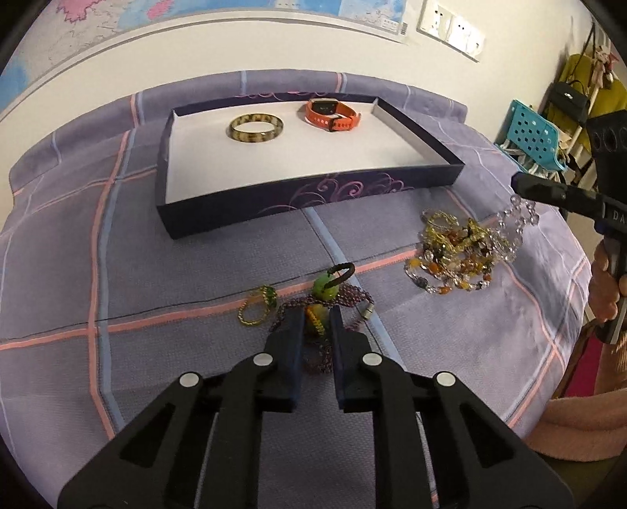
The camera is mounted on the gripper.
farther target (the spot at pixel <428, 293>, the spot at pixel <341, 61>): the spot at pixel <341, 61>
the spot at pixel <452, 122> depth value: 41.4 centimeters
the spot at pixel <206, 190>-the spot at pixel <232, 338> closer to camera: the spot at pixel <232, 338>
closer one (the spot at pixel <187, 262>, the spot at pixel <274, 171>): the spot at pixel <187, 262>
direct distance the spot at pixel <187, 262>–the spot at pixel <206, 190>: 6.8 centimeters
